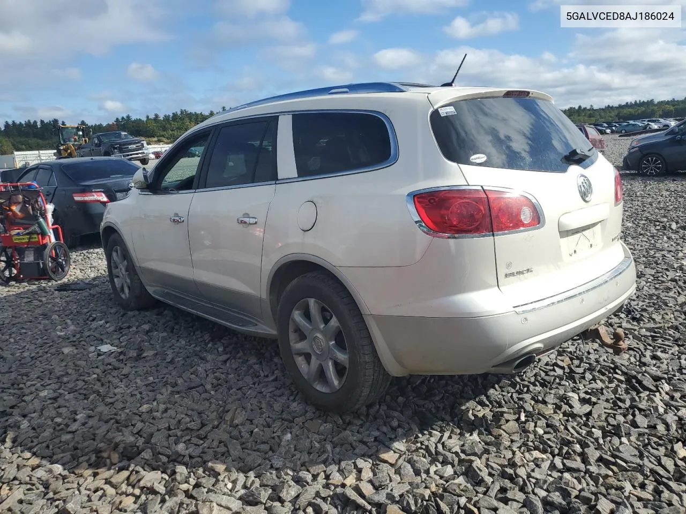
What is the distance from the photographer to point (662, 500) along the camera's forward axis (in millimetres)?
2461

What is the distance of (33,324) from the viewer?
5.56 meters

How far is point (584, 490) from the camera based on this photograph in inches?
101

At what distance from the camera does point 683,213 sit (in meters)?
9.30

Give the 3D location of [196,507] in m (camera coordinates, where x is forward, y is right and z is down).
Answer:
(2.63, -0.69, 1.19)

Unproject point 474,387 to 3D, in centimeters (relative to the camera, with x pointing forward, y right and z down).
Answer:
(358, 85, 84)

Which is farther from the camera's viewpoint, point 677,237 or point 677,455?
point 677,237

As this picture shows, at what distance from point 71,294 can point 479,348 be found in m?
5.68

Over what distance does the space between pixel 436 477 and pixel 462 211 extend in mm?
1312

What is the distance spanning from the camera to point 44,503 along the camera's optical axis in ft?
8.89

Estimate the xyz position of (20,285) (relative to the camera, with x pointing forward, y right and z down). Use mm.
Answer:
(7457, -4331, 385)

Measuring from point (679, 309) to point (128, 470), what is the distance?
4339 millimetres

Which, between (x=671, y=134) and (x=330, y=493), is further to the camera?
(x=671, y=134)

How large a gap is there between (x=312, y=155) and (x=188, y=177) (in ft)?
5.30

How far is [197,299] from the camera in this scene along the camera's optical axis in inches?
179

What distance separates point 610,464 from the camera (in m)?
2.74

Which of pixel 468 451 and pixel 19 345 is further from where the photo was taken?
pixel 19 345

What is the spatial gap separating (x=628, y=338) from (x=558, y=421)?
56.2 inches

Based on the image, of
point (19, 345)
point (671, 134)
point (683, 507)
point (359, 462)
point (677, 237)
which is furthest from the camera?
point (671, 134)

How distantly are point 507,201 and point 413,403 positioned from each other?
56.6 inches

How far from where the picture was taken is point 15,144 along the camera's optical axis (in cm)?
7319

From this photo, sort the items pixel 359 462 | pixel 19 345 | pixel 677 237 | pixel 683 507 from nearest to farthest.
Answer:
pixel 683 507
pixel 359 462
pixel 19 345
pixel 677 237

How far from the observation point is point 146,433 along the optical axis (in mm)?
3275
